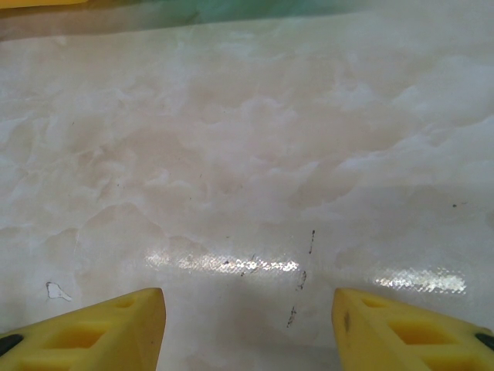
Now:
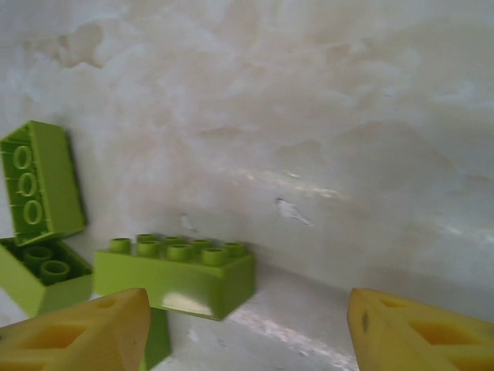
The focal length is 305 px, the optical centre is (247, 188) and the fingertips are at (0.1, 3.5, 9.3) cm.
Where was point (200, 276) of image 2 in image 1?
out of view
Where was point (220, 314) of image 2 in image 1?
out of view
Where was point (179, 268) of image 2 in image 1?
out of view
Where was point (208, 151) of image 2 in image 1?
out of view
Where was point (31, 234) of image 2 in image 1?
out of view
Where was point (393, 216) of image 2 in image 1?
[129, 279]
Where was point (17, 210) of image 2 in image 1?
out of view
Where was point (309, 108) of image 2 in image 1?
[69, 202]
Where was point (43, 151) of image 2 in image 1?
out of view
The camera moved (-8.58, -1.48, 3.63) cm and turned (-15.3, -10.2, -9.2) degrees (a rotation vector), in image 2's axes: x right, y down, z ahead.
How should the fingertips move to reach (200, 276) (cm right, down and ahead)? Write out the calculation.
Same point in image 1: out of view, so can't triangulate
Estimated depth ≈ 11.0 cm
Right of the camera = (x - centre x) · depth / focal length = (200 - 247) · 11.0 / 305 = -1.7 cm
Down from the camera = (y - centre y) · depth / focal length = (276 - 188) · 11.0 / 305 = 3.2 cm
Offset = (right, down, depth) - fingertips = (-1.7, 3.2, 11.0) - (0.1, 3.5, 9.3) = (-1.8, -0.3, 1.7) cm
Between the fingers? no
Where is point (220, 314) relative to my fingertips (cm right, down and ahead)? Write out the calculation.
Same point in image 1: out of view, so can't triangulate
Estimated depth ≈ 10.7 cm
Right of the camera = (x - centre x) · depth / focal length = (220 - 247) · 10.7 / 305 = -0.9 cm
Down from the camera = (y - centre y) · depth / focal length = (314 - 188) · 10.7 / 305 = 4.4 cm
Offset = (right, down, depth) - fingertips = (-0.9, 4.4, 10.7) - (0.1, 3.5, 9.3) = (-1.0, 0.9, 1.4) cm
Between the fingers? maybe
